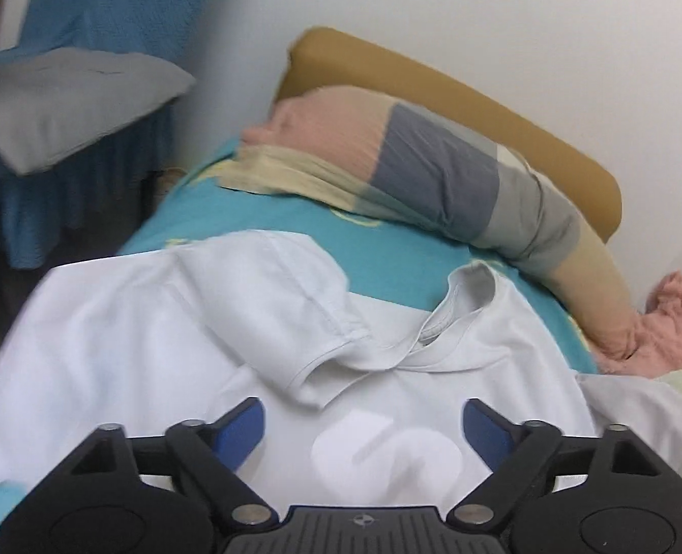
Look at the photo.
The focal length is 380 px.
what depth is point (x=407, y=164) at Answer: Roughly 11.6 in from the viewpoint.
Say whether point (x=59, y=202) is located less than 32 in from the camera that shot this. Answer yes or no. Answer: yes
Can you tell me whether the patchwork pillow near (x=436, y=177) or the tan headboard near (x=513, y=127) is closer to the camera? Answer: The patchwork pillow is closer.
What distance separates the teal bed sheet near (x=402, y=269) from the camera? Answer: It's 10.5 in away.
